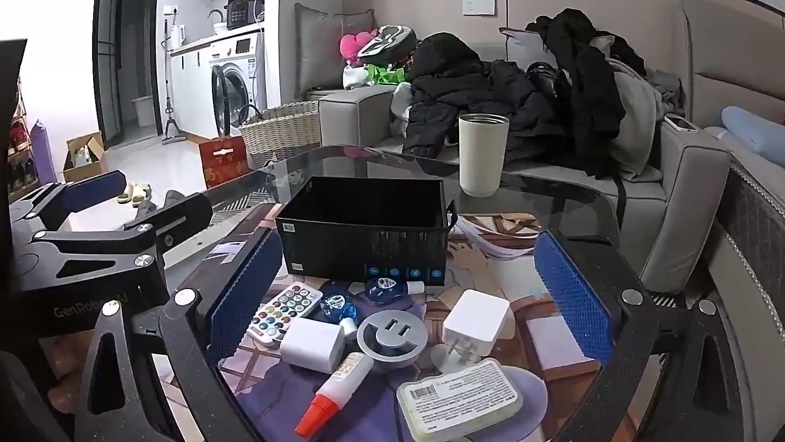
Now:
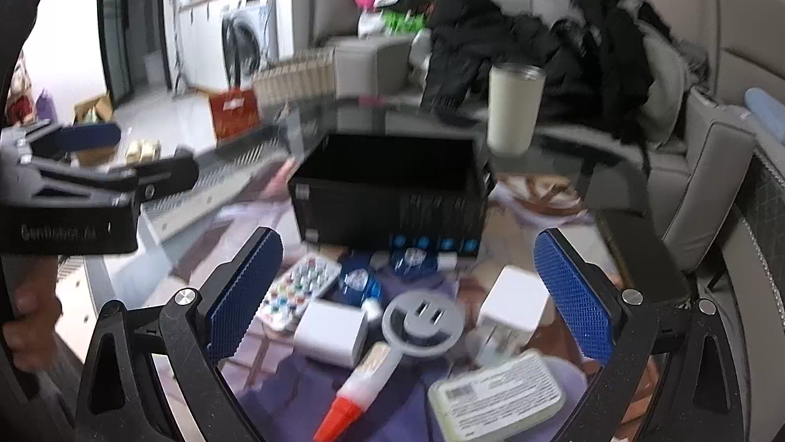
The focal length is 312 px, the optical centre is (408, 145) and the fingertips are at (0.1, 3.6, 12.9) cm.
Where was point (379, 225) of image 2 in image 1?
[354, 255]
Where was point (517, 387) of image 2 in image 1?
[476, 389]
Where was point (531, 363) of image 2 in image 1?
[488, 369]
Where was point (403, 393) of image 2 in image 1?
[374, 396]
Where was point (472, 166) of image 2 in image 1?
[439, 204]
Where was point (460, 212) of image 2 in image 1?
[423, 243]
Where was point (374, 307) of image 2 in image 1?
[350, 325]
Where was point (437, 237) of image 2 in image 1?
[406, 267]
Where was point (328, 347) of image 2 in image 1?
[309, 354]
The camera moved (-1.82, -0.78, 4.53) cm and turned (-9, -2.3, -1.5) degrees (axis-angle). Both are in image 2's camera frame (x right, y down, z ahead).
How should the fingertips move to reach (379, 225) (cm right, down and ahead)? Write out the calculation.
Same point in image 1: (354, 255)
Lens distortion: too large to triangulate
Depth ≈ 26.3 cm
Right of the camera ≈ -2.5 cm
Down from the camera ≈ 6.9 cm
From the fingertips = (right, down, depth) - fingertips = (-2.5, 6.9, 26.3) - (0.1, 3.6, 12.9) = (-2.6, 3.3, 13.4) cm
Between the fingers? no
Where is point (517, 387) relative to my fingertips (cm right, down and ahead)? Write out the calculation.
Same point in image 1: (476, 389)
Lens distortion: too large to triangulate
Depth ≈ 14.1 cm
Right of the camera ≈ 6.8 cm
Down from the camera ≈ 15.1 cm
From the fingertips = (right, down, depth) - fingertips = (6.8, 15.1, 14.1) - (0.1, 3.6, 12.9) = (6.7, 11.5, 1.2) cm
Between the fingers? no
